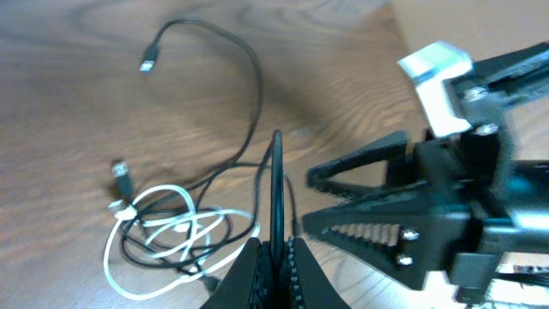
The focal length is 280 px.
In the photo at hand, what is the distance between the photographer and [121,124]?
323 mm

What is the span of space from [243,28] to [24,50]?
0.292 metres

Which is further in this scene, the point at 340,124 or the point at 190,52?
the point at 340,124

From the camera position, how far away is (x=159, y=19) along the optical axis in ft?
1.260

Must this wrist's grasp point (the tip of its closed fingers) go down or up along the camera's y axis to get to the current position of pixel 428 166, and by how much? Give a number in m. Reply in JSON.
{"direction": "up", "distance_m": 0.027}

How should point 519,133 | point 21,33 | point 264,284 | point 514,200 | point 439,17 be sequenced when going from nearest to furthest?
point 264,284 → point 514,200 → point 21,33 → point 519,133 → point 439,17

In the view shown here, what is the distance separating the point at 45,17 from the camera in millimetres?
307

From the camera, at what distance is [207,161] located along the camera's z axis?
1.218 ft

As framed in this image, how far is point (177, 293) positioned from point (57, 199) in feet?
0.521

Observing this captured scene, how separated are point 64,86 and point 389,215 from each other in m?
0.345

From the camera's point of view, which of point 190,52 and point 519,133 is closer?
point 190,52

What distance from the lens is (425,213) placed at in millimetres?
135

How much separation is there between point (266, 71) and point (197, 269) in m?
0.320

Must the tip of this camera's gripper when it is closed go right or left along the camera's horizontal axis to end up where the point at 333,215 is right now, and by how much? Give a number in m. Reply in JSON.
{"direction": "right", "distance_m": 0.034}

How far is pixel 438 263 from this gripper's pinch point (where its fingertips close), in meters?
0.102

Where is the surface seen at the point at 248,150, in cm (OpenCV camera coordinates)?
(-4.1, -0.6, 41.1)

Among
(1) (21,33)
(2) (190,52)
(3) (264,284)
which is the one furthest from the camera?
(2) (190,52)

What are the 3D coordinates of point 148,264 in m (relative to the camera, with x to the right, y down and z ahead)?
(-0.140, 0.120, 0.302)

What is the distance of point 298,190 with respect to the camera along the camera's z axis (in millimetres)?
444

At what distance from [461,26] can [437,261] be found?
771mm

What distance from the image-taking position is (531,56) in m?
0.116

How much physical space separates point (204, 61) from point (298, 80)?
179 mm

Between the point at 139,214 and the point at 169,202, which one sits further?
the point at 169,202

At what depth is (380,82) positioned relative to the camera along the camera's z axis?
66.8cm

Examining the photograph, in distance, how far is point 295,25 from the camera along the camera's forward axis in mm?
545

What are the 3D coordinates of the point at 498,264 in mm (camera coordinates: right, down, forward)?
(108, 53, 133)

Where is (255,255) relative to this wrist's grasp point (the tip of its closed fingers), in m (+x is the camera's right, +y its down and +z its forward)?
(-0.005, -0.005, -0.017)
